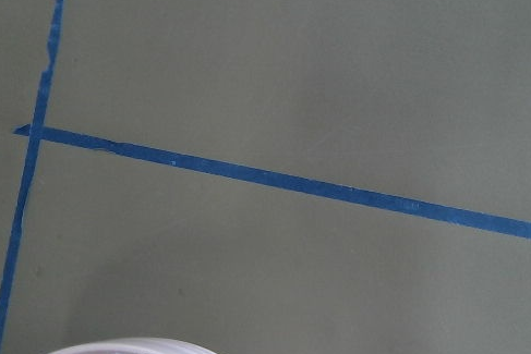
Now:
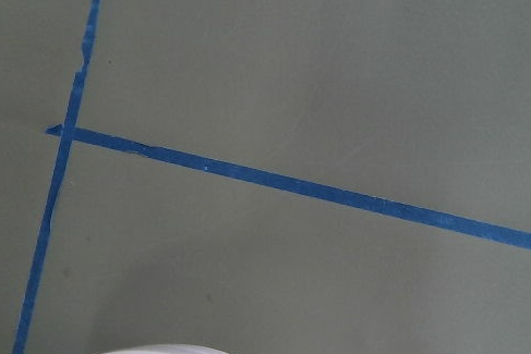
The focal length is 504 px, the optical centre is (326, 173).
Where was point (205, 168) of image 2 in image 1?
[173, 162]
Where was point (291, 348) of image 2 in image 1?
[264, 338]
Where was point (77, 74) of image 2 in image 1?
[43, 74]
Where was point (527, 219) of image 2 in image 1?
[492, 202]
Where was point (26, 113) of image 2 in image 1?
out of view
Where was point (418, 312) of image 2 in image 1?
[387, 298]
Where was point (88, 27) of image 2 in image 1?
[53, 26]
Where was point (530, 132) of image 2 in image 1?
[492, 115]
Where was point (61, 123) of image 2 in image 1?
[29, 123]
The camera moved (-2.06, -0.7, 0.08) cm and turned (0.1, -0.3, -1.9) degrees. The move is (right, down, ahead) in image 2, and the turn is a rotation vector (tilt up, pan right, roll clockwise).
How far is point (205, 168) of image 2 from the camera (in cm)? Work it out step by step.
Match in image 1: (173, 162)
Lens distortion: small
Corrected for the turn = (173, 162) rotated by (-0.1, 0.3, 1.9) degrees = (176, 158)
Shift in x = 176 − 205 = -29 px
Pixels from centre = 176 − 326 = -150 px
Depth = (focal length × move right − pixels from centre × move ahead) ÷ shift = (504 × (-2.06) − (-150) × 0.08) ÷ (-29) = (-1038.24 − (-12)) ÷ (-29) = -1026.24 ÷ (-29) = 35.4 cm
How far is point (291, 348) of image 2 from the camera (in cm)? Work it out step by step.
Match in image 1: (264, 338)
Lens distortion: small
Corrected for the turn = (264, 338) rotated by (-0.1, 0.3, 1.9) degrees = (261, 337)
Shift in x = 261 − 291 = -30 px
Pixels from centre = 261 − 326 = -65 px
Depth = (focal length × move right − pixels from centre × move ahead) ÷ shift = (504 × (-2.06) − (-65) × 0.08) ÷ (-30) = (-1038.24 − (-5.2)) ÷ (-30) = -1033.04 ÷ (-30) = 34.4 cm
